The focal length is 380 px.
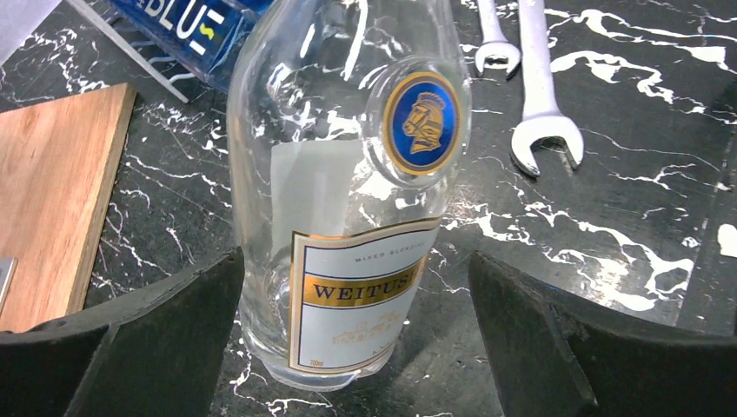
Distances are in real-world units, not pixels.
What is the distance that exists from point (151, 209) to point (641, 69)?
0.381 meters

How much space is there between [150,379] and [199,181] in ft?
0.814

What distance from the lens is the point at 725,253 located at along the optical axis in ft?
0.676

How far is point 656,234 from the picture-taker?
0.695ft

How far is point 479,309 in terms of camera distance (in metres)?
0.138

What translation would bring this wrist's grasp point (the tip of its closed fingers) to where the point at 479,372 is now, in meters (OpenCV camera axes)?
(0.068, 0.071, 0.058)

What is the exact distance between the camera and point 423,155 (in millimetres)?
111

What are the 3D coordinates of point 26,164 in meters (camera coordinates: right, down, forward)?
(-0.317, -0.045, 0.350)

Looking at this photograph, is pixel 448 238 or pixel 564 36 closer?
pixel 448 238

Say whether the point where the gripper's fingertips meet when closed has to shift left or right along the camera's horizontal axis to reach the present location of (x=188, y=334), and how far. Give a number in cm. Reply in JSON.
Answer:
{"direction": "left", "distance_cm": 4.5}

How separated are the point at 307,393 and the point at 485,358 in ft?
0.350

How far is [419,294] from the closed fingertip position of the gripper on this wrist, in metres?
0.096

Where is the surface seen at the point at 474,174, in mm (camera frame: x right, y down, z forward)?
(76, -26, 253)

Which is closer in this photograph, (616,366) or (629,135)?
(616,366)

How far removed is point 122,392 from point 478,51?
29.8 centimetres

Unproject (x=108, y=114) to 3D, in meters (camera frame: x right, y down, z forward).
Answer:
(-0.239, -0.092, 0.350)

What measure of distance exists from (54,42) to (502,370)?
58.6 centimetres

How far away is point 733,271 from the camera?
203 mm

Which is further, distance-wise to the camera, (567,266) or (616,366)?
(567,266)

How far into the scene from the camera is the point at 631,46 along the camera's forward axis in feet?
0.855

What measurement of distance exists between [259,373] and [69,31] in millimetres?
477

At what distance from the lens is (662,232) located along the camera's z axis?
212 mm

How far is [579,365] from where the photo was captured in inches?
2.99

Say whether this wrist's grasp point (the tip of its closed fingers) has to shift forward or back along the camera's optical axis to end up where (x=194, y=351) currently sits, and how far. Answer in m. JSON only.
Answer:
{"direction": "back", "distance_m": 0.044}

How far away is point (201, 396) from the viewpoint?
0.364 feet

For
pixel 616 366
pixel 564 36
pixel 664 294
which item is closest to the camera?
pixel 616 366

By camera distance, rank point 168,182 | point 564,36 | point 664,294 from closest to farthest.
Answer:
point 664,294
point 564,36
point 168,182
